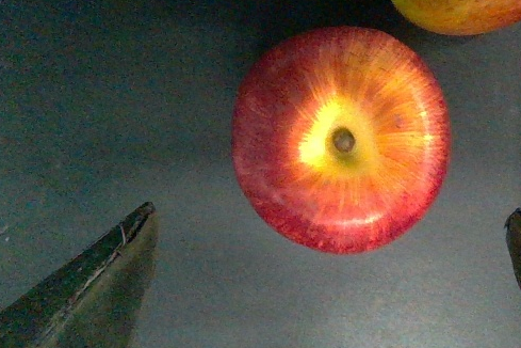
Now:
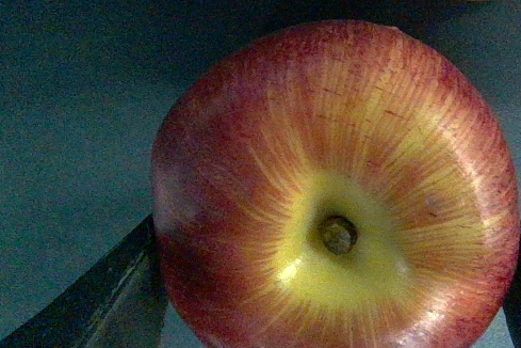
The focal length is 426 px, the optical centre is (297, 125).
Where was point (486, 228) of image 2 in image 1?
[426, 141]
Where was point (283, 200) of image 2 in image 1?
[318, 108]
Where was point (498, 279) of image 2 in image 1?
[430, 174]
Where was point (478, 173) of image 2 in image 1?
[425, 109]
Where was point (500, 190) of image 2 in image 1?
[436, 123]
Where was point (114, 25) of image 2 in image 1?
[206, 14]
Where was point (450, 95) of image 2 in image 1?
[415, 68]
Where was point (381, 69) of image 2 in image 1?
[381, 48]
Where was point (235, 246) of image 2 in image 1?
[288, 128]
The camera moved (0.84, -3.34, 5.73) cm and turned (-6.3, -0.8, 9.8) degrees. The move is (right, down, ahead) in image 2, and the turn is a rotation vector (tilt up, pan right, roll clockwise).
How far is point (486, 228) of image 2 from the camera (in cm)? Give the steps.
Same point in image 1: (426, 141)
Lens distortion: small
With the camera's turn undone = (426, 141) rotated by (6.3, 0.8, -9.8) degrees = (430, 71)
Shift in y = 71 - 228 = -157 px
Pixels from centre = 71 - 125 = -54 px
Depth = (focal length × move down - pixels from centre × move ahead) / shift = (426 × (-3.34) - (-54) × 5.73) / (-157) = (-1422.84 - (-309.42)) / (-157) = -1113.42 / (-157) = 7.1 cm
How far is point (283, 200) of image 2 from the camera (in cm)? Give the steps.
Same point in image 1: (318, 108)
Lens distortion: small
With the camera's turn undone = (318, 108) rotated by (6.3, 0.8, -9.8) degrees = (317, 57)
Shift in y = 57 - 200 = -143 px
Pixels from centre = 57 - 125 = -68 px
Depth = (focal length × move down - pixels from centre × move ahead) / shift = (426 × (-3.34) - (-68) × 5.73) / (-143) = (-1422.84 - (-389.64)) / (-143) = -1033.2 / (-143) = 7.2 cm
